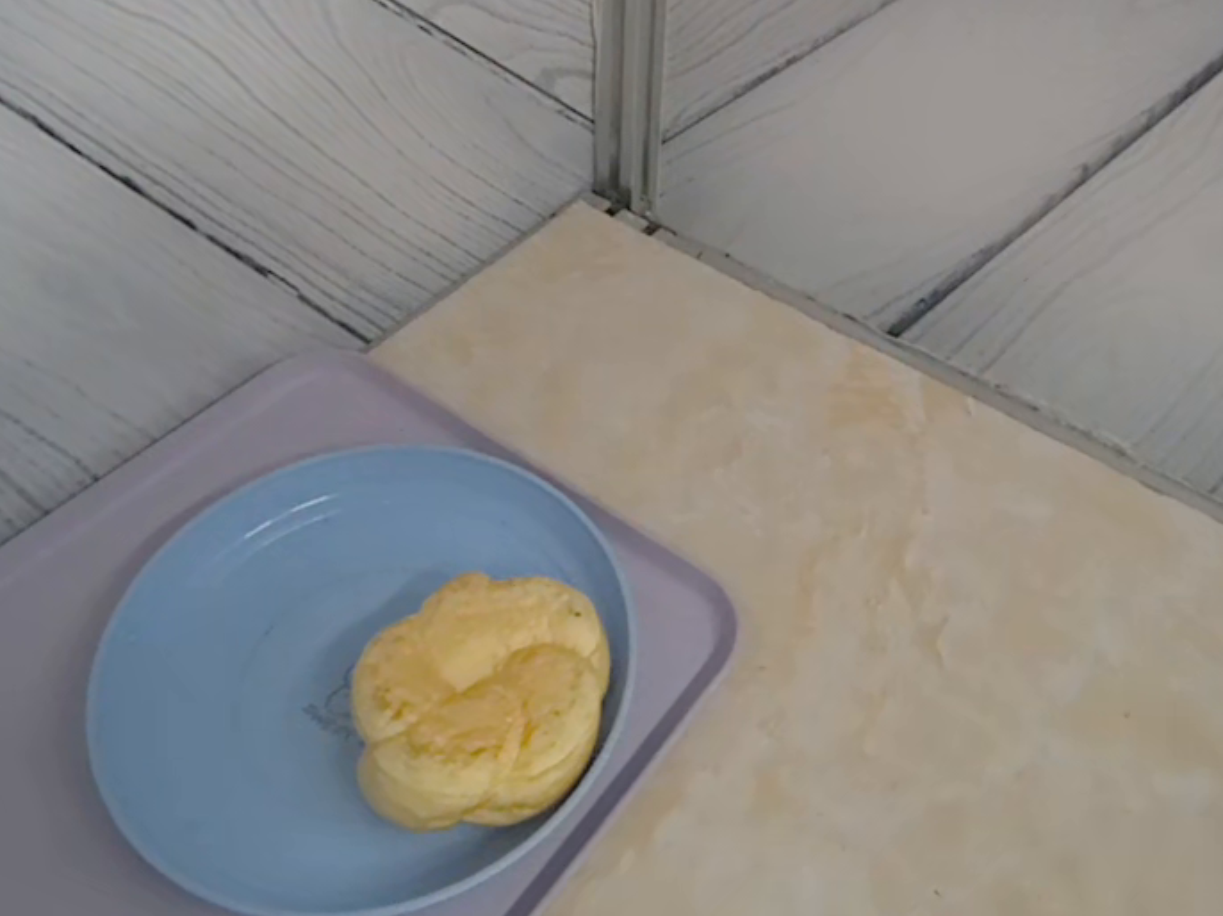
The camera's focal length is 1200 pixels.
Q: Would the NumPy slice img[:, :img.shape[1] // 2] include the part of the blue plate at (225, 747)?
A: Yes.
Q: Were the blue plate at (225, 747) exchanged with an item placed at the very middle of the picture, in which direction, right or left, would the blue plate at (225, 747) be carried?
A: Right.
